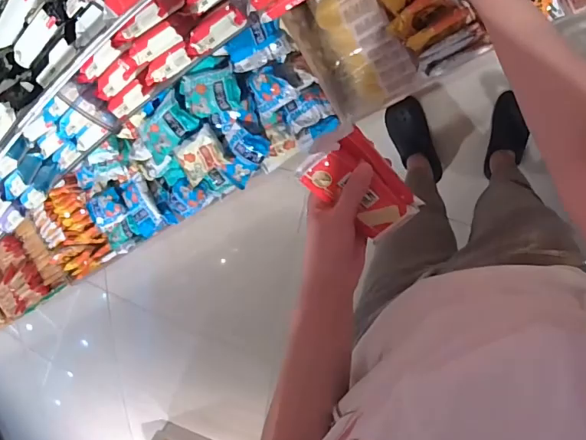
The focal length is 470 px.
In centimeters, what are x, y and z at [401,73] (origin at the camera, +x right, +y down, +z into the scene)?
(18.1, -25.0, 76.0)

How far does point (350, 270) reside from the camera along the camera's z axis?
44.4 cm

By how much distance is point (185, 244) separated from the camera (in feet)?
5.775

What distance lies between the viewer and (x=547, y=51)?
1.033 ft

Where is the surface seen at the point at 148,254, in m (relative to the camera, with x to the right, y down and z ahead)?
(-0.590, 0.142, 1.845)

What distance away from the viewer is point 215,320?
1.892 metres

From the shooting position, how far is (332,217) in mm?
427

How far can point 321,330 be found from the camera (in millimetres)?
420

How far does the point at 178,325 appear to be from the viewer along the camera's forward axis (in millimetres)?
2004

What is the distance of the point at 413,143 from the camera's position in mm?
1234

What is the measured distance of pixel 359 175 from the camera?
0.419 m
